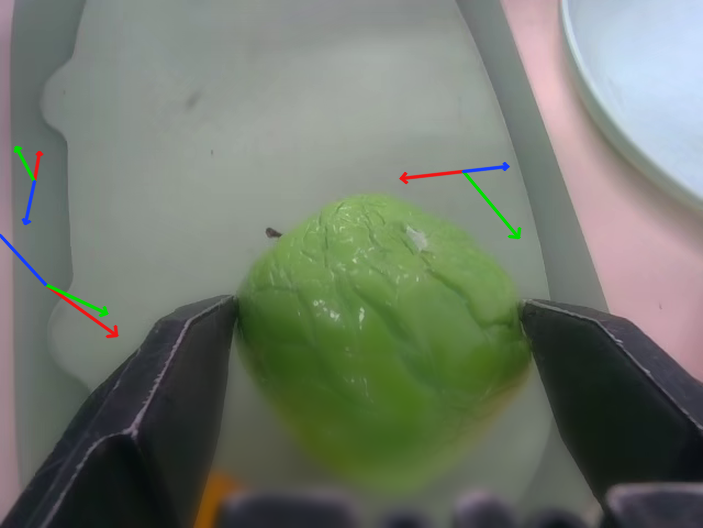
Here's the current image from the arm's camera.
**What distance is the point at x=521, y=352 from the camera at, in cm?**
9.1 cm from the camera.

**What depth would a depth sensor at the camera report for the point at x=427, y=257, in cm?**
Its depth is about 8.9 cm.

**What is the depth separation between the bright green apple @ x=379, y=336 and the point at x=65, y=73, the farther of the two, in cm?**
Close to 9.4 cm.

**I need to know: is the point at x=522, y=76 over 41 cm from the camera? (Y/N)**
N

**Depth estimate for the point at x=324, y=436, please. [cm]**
That's 8.3 cm.

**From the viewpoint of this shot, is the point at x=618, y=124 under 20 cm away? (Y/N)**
Y

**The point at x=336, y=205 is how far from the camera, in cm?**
10.0 cm from the camera.

